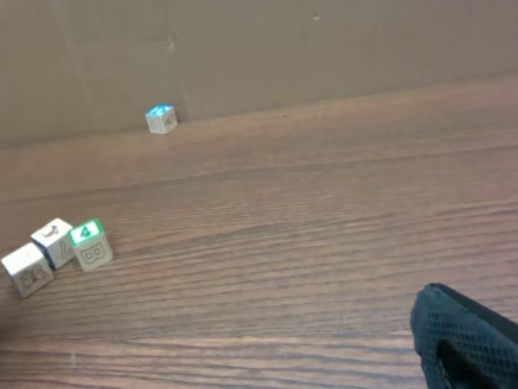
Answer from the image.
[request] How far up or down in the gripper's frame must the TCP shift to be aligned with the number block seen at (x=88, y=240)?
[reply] 0.173m down
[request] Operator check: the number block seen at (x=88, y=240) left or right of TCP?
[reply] left
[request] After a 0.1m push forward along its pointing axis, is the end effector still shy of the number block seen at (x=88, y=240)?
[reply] yes
